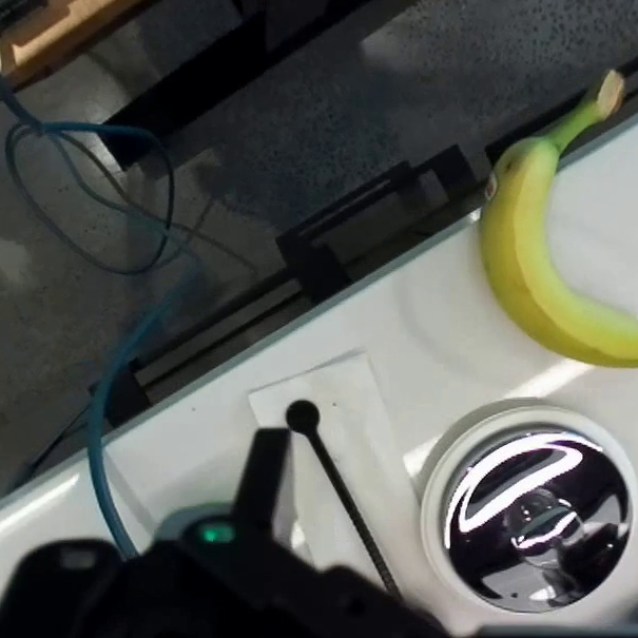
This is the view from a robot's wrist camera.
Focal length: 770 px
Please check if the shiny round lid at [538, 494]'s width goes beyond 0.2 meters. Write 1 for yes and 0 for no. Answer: 0
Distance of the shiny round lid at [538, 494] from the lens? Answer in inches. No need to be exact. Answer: Estimated at 20 inches.
